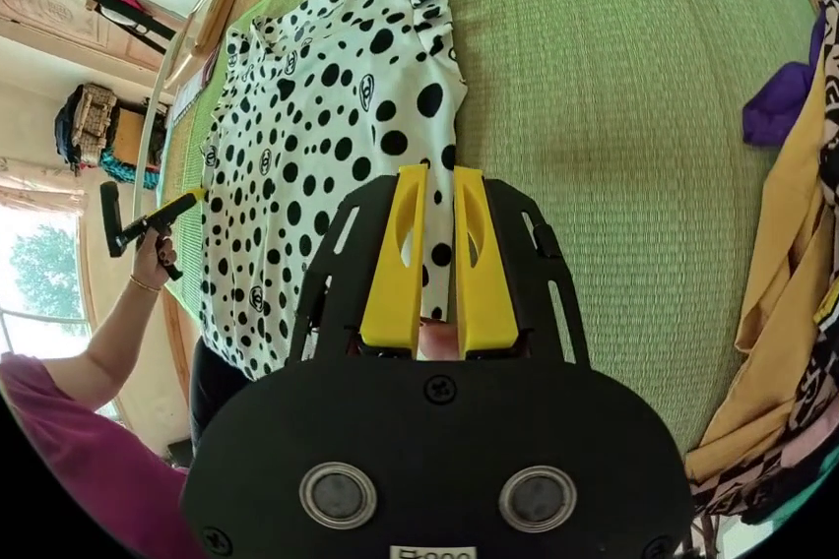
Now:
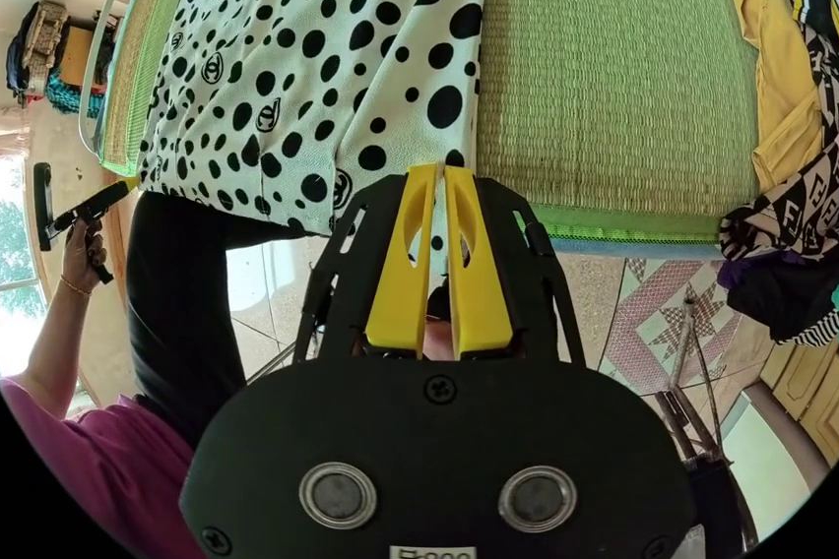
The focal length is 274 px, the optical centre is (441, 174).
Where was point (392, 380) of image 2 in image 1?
on the gripper
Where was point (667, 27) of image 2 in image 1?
[636, 348]
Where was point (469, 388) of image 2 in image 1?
on the gripper
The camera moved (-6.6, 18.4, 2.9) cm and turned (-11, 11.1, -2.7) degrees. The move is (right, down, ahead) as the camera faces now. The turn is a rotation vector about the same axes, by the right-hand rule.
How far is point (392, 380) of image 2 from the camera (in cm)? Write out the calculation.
In image 1: it moves with the camera, so can't triangulate
Depth by eye: about 4.5 cm
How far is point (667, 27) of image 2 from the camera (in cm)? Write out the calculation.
In image 1: (636, 348)
Lens distortion: too large to triangulate
Depth by eye: about 13.2 cm
